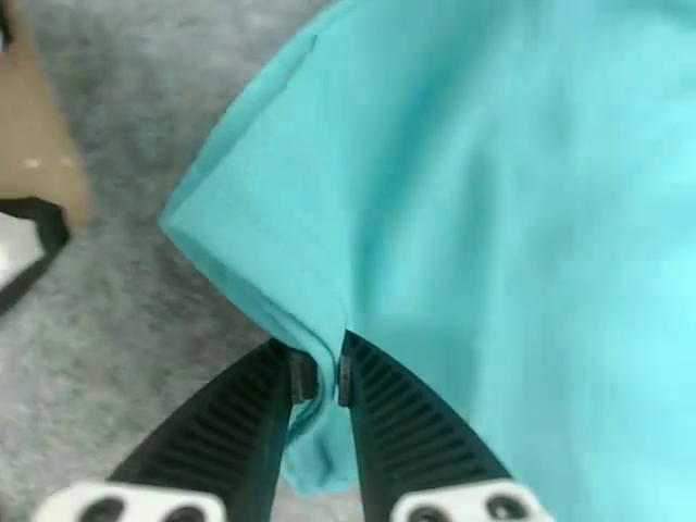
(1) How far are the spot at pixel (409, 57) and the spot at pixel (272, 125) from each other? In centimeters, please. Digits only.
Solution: 3.7
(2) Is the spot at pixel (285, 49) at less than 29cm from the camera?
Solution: Yes.
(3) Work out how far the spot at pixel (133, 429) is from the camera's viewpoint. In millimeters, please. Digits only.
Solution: 154
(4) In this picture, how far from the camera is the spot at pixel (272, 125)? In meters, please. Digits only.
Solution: 0.121
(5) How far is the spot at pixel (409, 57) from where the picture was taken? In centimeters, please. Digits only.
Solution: 11.8
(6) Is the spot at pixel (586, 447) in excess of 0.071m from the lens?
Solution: Yes.
